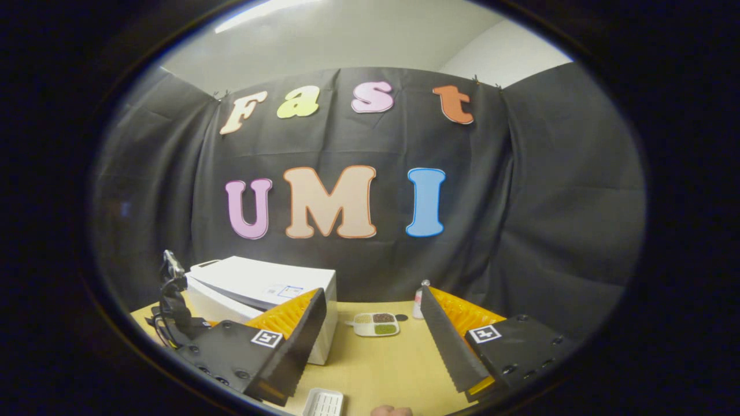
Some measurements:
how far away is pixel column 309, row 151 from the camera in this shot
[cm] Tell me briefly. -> Estimated at 67 centimeters.
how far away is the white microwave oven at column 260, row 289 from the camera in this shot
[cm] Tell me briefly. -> Estimated at 35 centimeters.
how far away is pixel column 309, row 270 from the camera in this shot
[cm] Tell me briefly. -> Estimated at 53 centimeters.
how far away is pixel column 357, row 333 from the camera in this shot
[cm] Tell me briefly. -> Estimated at 48 centimeters.
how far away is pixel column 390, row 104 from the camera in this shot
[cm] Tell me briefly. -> Estimated at 66 centimeters.
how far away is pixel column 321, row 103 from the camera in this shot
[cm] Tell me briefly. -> Estimated at 66 centimeters.
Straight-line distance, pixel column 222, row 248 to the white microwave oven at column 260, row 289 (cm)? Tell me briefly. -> Estimated: 58 centimeters.
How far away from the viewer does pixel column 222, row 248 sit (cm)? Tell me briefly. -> Looks like 68 centimeters.
